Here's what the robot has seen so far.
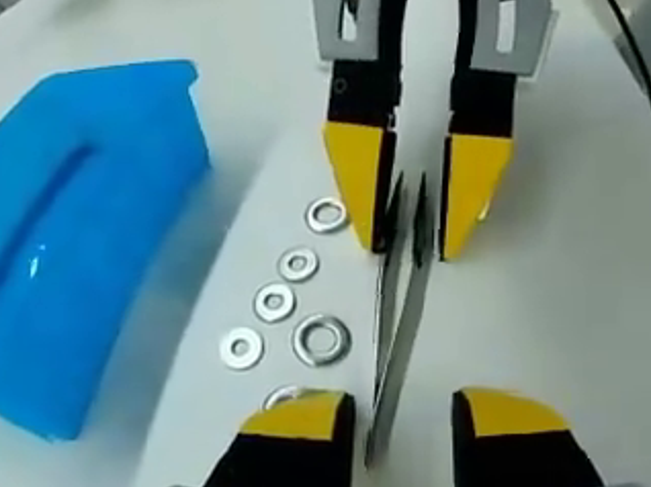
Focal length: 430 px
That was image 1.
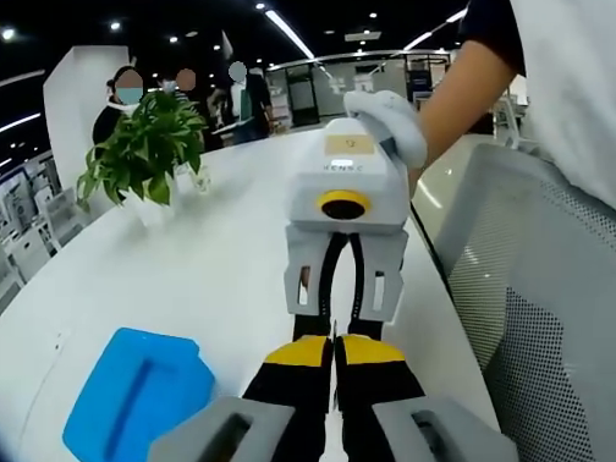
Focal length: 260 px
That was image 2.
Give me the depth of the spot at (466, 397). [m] 0.15 metres.
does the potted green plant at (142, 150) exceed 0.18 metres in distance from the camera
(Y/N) Y.
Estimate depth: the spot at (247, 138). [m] 1.85 metres.
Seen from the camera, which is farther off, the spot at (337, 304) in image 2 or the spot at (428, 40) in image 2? The spot at (428, 40) in image 2.
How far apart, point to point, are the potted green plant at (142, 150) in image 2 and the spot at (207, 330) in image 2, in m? 0.41 metres.
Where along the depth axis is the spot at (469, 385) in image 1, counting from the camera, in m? 0.13 metres.
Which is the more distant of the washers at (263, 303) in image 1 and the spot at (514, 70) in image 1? The washers at (263, 303) in image 1.
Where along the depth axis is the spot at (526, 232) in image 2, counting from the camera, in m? 0.19 metres.
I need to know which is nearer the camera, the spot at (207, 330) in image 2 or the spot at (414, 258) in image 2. The spot at (207, 330) in image 2.
